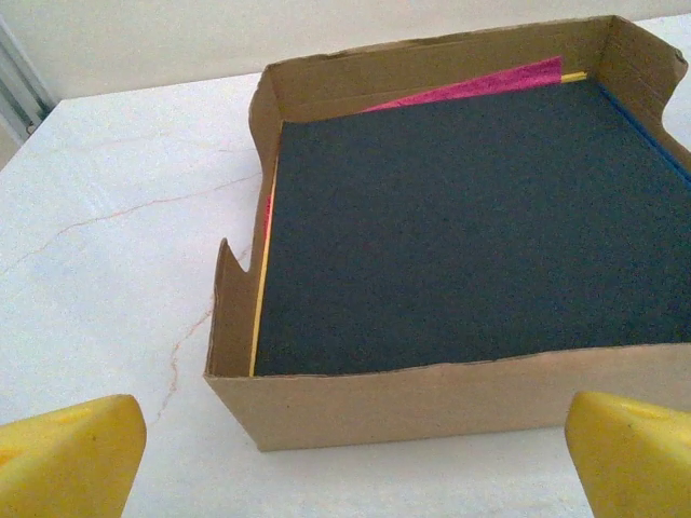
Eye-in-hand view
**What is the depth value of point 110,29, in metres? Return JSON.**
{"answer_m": 0.39}

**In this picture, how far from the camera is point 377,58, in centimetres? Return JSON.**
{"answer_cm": 26}

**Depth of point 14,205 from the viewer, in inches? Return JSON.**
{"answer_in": 11}

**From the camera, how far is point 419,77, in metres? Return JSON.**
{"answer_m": 0.26}

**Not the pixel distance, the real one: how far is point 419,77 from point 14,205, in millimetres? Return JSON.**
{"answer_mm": 284}

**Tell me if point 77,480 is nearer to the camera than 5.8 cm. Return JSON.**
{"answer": false}

